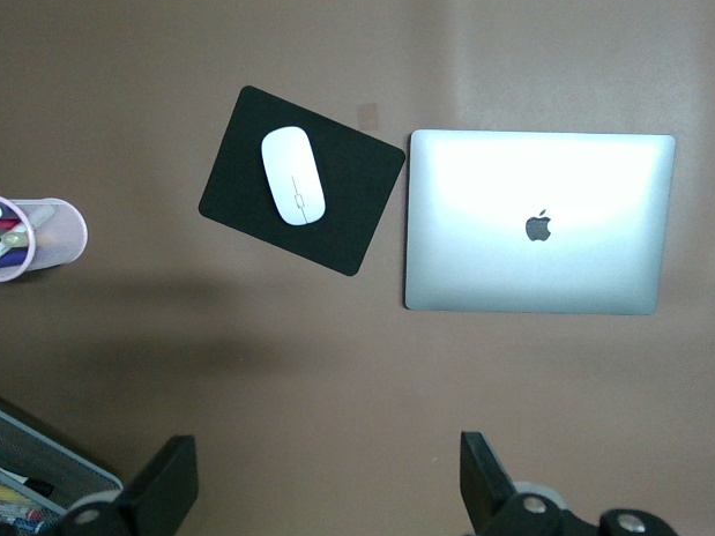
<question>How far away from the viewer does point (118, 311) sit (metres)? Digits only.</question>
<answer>0.56</answer>
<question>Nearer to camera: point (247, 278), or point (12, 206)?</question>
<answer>point (12, 206)</answer>
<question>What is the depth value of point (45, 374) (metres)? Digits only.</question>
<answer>0.57</answer>
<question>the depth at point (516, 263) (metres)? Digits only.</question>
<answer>0.53</answer>
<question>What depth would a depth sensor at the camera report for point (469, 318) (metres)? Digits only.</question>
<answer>0.55</answer>
